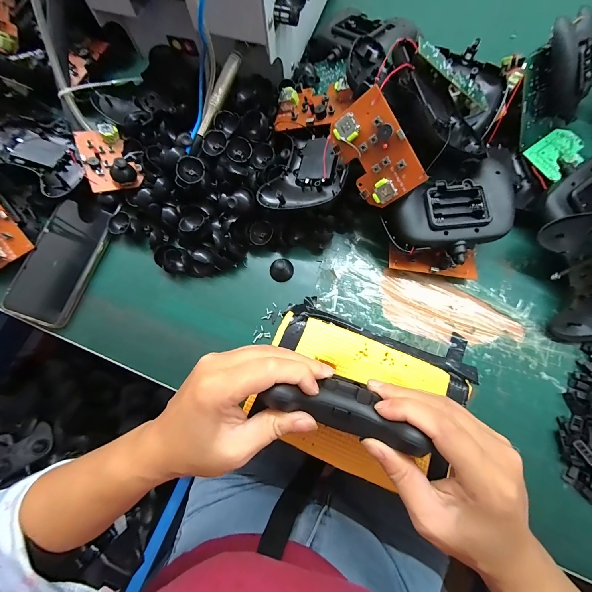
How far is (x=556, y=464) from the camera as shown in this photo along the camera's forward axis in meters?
0.27

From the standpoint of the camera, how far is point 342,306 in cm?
31.3

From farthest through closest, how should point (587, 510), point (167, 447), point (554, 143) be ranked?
point (554, 143) > point (587, 510) > point (167, 447)

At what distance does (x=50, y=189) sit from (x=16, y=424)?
74.3 centimetres

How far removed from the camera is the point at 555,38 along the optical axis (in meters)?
0.28

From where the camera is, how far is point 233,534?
321mm

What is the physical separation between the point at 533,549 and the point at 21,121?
24.80 inches

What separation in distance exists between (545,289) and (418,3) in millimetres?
475

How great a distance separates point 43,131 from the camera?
0.35 meters

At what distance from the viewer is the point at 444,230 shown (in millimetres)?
278

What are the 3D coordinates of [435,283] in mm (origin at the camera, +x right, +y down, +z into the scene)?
(155, -14, 315)

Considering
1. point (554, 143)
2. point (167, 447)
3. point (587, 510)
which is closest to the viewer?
point (167, 447)

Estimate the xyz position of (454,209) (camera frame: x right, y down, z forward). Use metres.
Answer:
(0.158, -0.087, 0.284)

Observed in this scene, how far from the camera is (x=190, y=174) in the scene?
0.30m

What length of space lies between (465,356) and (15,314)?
1.598 feet

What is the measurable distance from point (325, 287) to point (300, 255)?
4.8 cm

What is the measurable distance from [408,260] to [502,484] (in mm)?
211

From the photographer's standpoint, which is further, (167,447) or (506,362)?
(506,362)

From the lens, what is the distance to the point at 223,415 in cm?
17.6

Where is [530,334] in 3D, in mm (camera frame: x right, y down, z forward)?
(245, 40, 297)

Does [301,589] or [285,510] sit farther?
[285,510]

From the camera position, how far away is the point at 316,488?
38.8 centimetres
